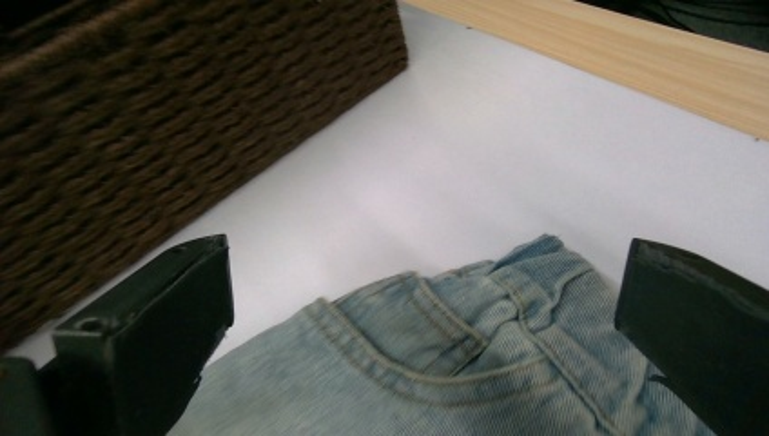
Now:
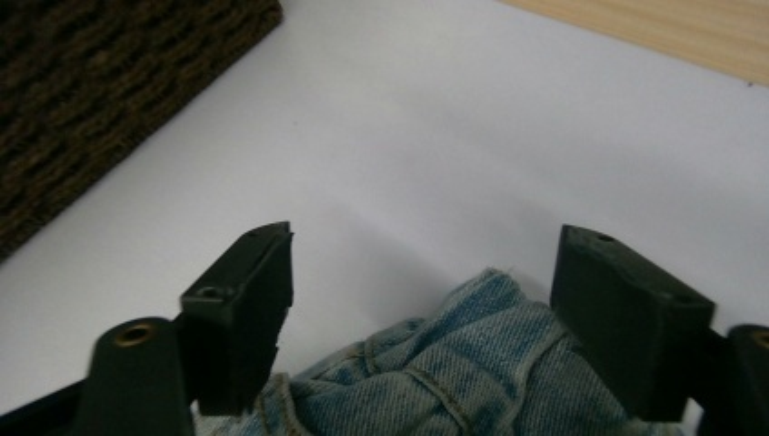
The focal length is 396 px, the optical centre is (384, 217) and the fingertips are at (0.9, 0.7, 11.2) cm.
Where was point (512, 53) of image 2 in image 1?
[578, 105]
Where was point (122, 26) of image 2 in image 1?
[316, 65]
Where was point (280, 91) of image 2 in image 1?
[403, 116]
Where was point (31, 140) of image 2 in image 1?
[251, 131]
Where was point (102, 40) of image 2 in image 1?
[303, 73]
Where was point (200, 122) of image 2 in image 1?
[345, 131]
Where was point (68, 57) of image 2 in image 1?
[284, 81]
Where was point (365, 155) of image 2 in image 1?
[461, 162]
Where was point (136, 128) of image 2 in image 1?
[305, 130]
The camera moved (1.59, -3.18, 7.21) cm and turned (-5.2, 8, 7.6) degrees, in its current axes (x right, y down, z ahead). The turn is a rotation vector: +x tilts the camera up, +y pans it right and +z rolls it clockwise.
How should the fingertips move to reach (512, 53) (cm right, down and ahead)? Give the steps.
Match in image 1: (578, 105)
Lens distortion: small, but the parallax is too slight for a reliable depth
Depth ≈ 17.6 cm
Right of the camera = (x − centre x) × depth ÷ focal length = (512 − 384) × 17.6 ÷ 396 = 5.7 cm
Down from the camera = (y − centre y) × depth ÷ focal length = (53 − 217) × 17.6 ÷ 396 = -7.3 cm
Offset = (right, down, depth) − fingertips = (5.7, -7.3, 17.6) − (0.9, 0.7, 11.2) = (4.8, -8.0, 6.4) cm
Between the fingers? no
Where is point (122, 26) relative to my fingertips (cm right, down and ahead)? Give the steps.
Match in image 1: (316, 65)
Lens distortion: small
With the camera's turn undone = (316, 65) rotated by (5.2, -8, -7.6) degrees = (229, 30)
Shift in x = 229 − 122 = 107 px
Pixels from centre = 229 − 384 = -155 px
Depth = (focal length × move right − pixels from centre × move ahead) ÷ shift = (396 × 1.59 − (-155) × 7.21) ÷ 107 = (629.64 − (-1117.55)) ÷ 107 = 1747.19 ÷ 107 = 16.3 cm
Right of the camera ≈ -10.9 cm
Down from the camera ≈ -8.0 cm
Offset = (right, down, depth) − fingertips = (-10.9, -8.0, 16.3) − (0.9, 0.7, 11.2) = (-11.8, -8.7, 5.1) cm
Between the fingers? no
